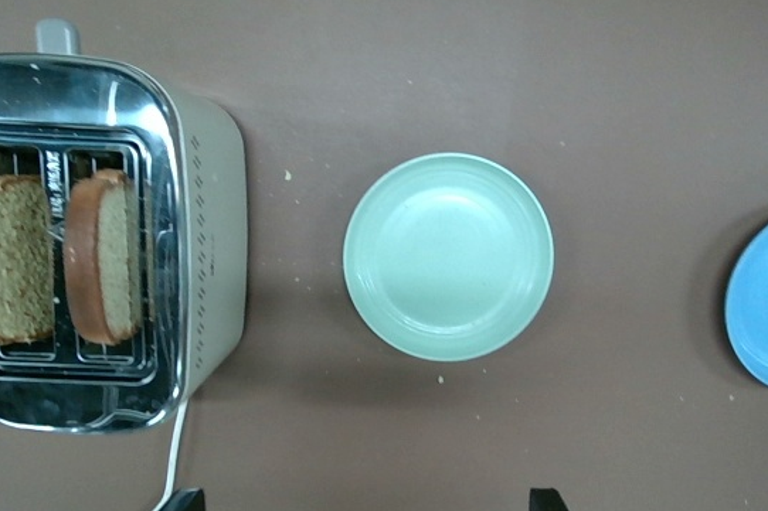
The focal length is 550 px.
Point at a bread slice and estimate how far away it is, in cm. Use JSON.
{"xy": [102, 213], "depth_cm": 31.6}
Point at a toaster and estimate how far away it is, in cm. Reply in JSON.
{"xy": [54, 113], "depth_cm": 33.3}
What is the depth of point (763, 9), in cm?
50.3
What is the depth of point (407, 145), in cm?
51.9
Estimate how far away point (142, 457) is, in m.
0.576
